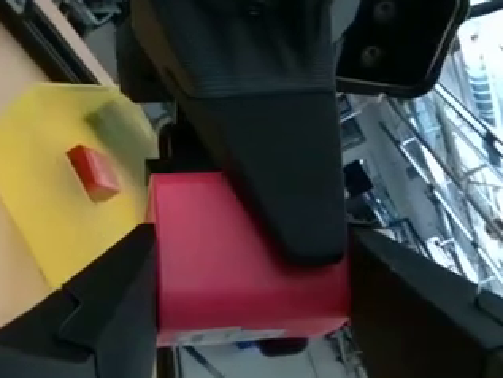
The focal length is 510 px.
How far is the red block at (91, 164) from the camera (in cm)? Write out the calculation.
Physical size ≈ 6.3 cm
Opposite edges: (81, 145), (110, 198)
Apparent size = √((110 - 81)² + (198 - 145)²) = 60 px
Distance from the camera = focal length × physical size / apparent size = 510 × 6.3 / 60 = 53.5 cm
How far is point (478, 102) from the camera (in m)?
4.868
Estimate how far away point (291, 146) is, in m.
0.102
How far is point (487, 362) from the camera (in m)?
0.058
